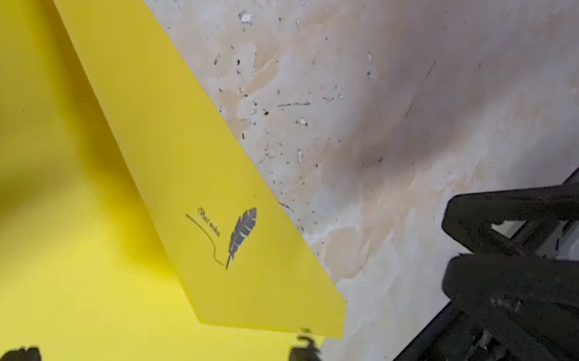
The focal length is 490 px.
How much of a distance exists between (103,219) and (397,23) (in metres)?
0.16

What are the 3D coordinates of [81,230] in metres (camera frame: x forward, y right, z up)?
(0.131, -0.057, -0.013)

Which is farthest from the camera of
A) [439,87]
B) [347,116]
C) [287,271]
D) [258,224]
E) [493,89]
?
[493,89]

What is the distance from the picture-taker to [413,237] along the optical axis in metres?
0.30

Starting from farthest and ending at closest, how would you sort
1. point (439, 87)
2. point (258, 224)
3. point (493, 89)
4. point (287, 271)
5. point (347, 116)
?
point (493, 89)
point (439, 87)
point (347, 116)
point (287, 271)
point (258, 224)

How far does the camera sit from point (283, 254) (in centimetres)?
19.9

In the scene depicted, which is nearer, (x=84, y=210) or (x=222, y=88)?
(x=84, y=210)

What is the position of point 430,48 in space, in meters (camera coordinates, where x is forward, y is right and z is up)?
(0.269, 0.067, 0.064)

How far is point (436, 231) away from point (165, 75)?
0.23 metres

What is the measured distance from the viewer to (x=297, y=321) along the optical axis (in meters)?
0.21

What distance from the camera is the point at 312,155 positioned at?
211 millimetres

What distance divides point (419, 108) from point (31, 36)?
0.21 metres

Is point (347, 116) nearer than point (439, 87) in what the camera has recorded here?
Yes

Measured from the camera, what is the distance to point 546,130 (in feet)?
1.46

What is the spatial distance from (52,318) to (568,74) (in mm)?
447

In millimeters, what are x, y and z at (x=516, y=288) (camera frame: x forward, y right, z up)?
(194, 69, -31)

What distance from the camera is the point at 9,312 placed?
119 millimetres

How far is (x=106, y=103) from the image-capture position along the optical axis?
4.58 inches

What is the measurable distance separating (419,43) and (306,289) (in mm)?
125

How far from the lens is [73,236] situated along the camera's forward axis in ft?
0.42

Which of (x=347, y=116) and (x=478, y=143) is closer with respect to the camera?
(x=347, y=116)

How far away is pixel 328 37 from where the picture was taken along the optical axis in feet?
0.66

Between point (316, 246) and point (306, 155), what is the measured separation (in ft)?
0.14
